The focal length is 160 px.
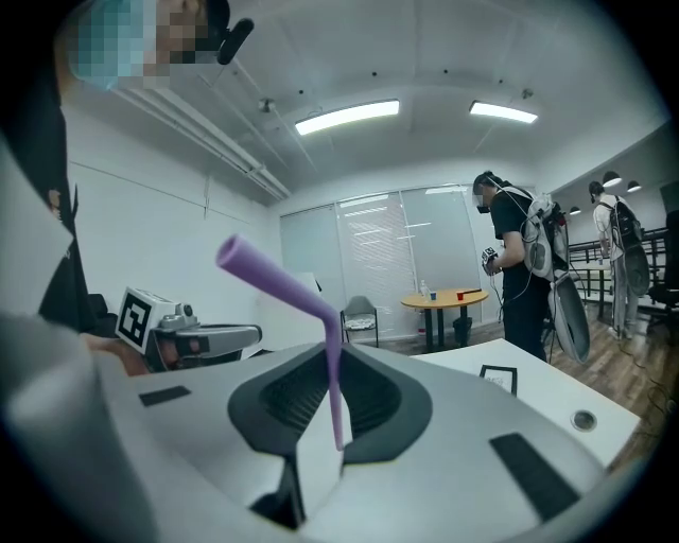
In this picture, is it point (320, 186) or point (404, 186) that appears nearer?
point (404, 186)

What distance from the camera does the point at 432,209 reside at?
2268 mm

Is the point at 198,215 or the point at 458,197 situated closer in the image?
the point at 198,215

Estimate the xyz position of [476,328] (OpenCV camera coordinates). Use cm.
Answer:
(216.5, 95.4, 196.9)

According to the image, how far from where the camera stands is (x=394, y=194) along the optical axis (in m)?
2.415

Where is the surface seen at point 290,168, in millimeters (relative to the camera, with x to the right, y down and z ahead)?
(-1000, -2032, 2875)

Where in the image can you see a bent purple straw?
[308, 308]

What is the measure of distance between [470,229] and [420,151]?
1.631 m

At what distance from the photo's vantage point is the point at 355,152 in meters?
2.567

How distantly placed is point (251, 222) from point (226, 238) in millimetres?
640

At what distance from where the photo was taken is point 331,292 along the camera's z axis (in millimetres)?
2563

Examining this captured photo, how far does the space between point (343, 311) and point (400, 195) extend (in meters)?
2.040

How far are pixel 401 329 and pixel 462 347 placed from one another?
37.23 inches

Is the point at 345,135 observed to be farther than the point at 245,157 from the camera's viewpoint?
Yes

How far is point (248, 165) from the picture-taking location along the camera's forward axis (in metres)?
1.834

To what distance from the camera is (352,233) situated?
253.5 centimetres

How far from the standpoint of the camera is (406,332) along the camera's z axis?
2.267m

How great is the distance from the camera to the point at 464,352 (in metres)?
0.484
